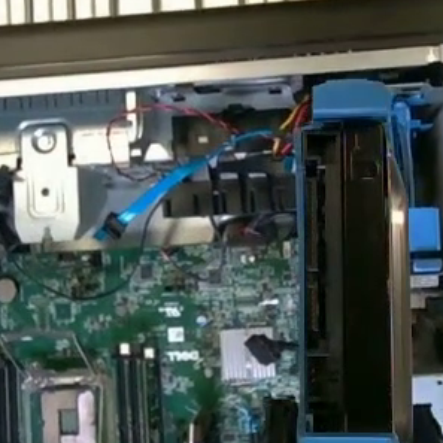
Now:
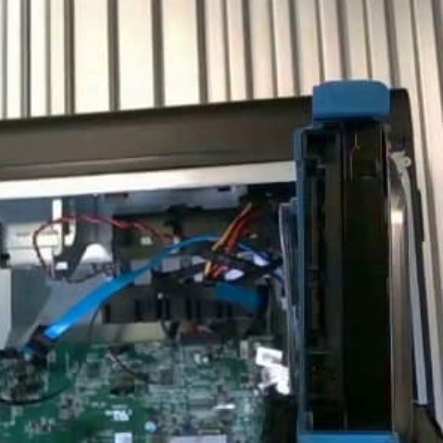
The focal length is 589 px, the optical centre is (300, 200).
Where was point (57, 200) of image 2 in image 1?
[126, 92]
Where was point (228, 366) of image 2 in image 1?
[272, 265]
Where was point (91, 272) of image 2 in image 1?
[151, 171]
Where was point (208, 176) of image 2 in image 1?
[271, 67]
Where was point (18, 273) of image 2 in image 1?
[84, 172]
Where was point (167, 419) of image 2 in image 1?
[217, 315]
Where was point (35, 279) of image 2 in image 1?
[99, 177]
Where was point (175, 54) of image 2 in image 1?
out of view
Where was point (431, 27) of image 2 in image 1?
out of view
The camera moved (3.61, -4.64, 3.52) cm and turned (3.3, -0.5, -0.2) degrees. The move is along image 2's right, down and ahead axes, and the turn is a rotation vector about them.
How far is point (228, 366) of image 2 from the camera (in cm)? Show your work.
In image 1: (272, 265)
Lens distortion: small
Without the rotation = (272, 265) rotated by (-3.3, 0.5, 0.2) degrees = (277, 299)
Parallax in y = 299 - 366 = -67 px
Pixels from centre = 299 - 200 = 99 px
Depth = (focal length * move down - pixels from centre * move ahead) / parallax = (589 * (-4.64) - 99 * 3.52) / (-67) = (-2732.96 - 348.48) / (-67) = -3081.44 / (-67) = 46.0 cm
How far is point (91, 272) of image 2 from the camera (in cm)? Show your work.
In image 1: (151, 171)
Lens distortion: small
Without the rotation = (151, 171) rotated by (-3.3, 0.5, 0.2) degrees = (157, 204)
Parallax in y = 204 - 272 = -68 px
Pixels from centre = 204 - 200 = 4 px
Depth = (focal length * move down - pixels from centre * move ahead) / parallax = (589 * (-4.64) - 4 * 3.52) / (-68) = (-2732.96 - 14.08) / (-68) = -2747.04 / (-68) = 40.4 cm
